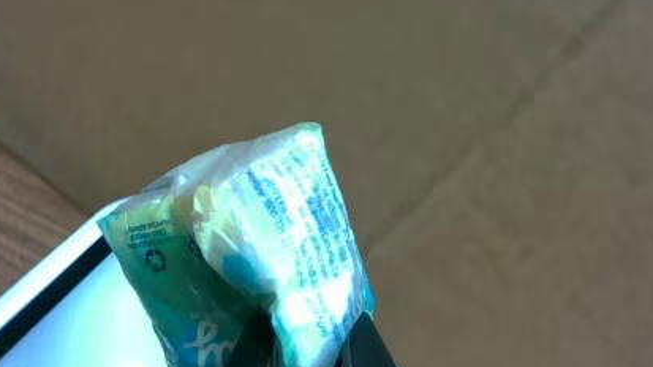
Which object has the greater depth, the point at [411, 108] or the point at [394, 234]?
point at [394, 234]
Please estimate how far the point at [394, 234] lies from the point at [97, 83]. I need it in centimetres.
16.2
I'd like the distance from the camera to the point at [614, 165]. I need it in centimetres.
18.4
Need depth of the point at [97, 83] from the camera. I need it in centimetres.
25.0
Estimate how far the point at [457, 257] lies from the point at [452, 38] in the physical scene. I need it in centimetres.
9.4
